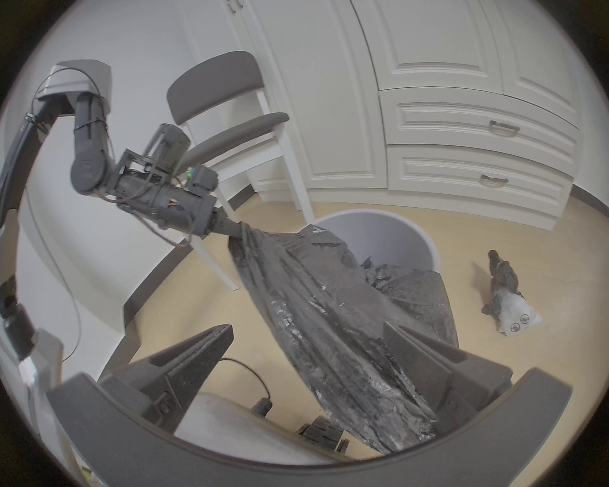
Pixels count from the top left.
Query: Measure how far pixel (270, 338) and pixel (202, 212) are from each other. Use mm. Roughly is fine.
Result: 370 millimeters
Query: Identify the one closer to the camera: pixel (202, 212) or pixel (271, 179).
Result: Pixel (202, 212)
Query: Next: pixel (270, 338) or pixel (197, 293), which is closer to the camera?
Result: Pixel (270, 338)
